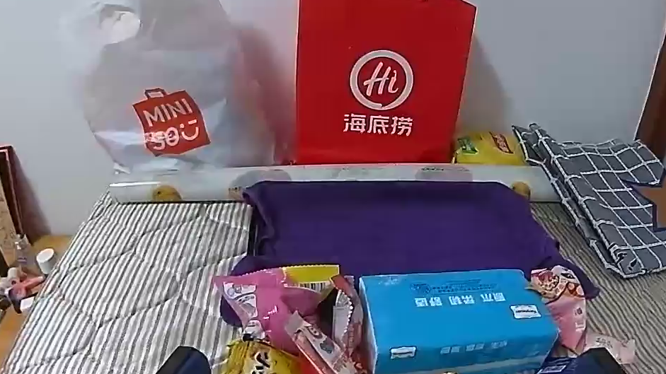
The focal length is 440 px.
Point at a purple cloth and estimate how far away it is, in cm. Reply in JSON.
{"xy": [371, 228], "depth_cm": 52.5}
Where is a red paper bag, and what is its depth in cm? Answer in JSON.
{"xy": [383, 59], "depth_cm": 54.1}
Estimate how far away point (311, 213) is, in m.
0.532
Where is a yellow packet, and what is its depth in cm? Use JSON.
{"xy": [257, 369], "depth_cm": 28.4}
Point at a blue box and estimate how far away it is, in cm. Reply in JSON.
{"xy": [473, 324], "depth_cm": 33.1}
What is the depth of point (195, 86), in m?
0.475
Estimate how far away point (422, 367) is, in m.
0.321
